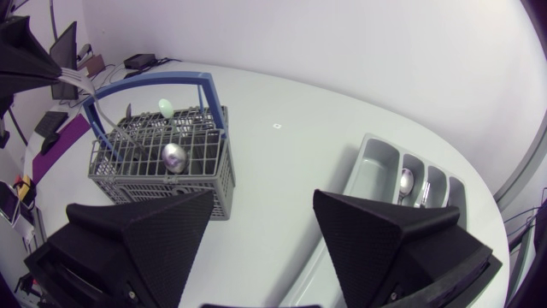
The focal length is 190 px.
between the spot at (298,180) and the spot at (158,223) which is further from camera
the spot at (298,180)
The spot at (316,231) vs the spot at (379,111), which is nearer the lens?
the spot at (316,231)
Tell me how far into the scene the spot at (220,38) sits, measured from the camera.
0.702 m
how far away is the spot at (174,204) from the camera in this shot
0.065 m
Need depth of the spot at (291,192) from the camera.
0.333 m
